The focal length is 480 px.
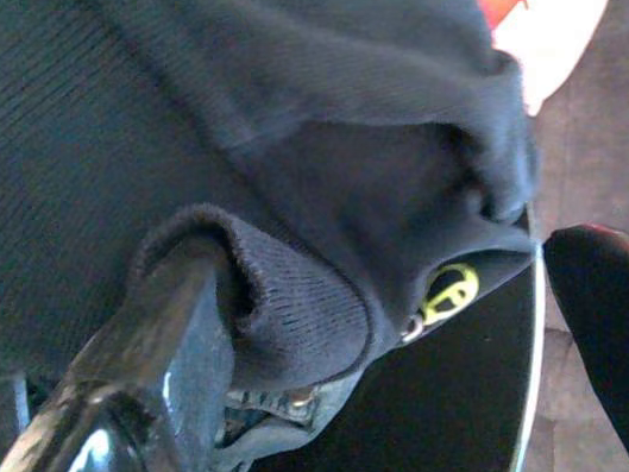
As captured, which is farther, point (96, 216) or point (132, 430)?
point (96, 216)

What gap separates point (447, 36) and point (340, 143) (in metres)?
0.035

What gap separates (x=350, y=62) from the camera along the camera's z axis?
0.330 feet

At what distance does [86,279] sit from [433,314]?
11.9 cm

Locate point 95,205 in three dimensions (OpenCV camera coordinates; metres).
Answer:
(-0.042, -0.006, 0.093)

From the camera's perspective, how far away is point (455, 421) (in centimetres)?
29.6

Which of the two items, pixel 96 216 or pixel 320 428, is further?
pixel 320 428

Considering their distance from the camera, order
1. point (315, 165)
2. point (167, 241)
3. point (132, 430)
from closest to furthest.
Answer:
point (132, 430) < point (167, 241) < point (315, 165)

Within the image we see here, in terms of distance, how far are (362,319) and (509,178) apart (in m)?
0.071

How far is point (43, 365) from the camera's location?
3.52 inches

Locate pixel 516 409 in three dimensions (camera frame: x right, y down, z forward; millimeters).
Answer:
(119, 102, 281)

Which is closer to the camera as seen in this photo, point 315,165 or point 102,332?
point 102,332

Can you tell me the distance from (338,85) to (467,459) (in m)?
0.253

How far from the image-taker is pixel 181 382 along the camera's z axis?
6.4 centimetres

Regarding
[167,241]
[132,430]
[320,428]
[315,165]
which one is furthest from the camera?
[320,428]

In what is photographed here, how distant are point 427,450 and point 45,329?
0.850 feet

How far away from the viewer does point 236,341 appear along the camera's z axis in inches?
3.50

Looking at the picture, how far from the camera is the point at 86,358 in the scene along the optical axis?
62 millimetres

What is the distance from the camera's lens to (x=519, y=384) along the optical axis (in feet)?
0.947

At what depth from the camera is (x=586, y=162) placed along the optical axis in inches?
32.57

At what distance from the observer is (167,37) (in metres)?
0.097

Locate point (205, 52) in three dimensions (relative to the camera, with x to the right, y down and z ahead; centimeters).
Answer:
(-2.3, -3.9, 10.0)
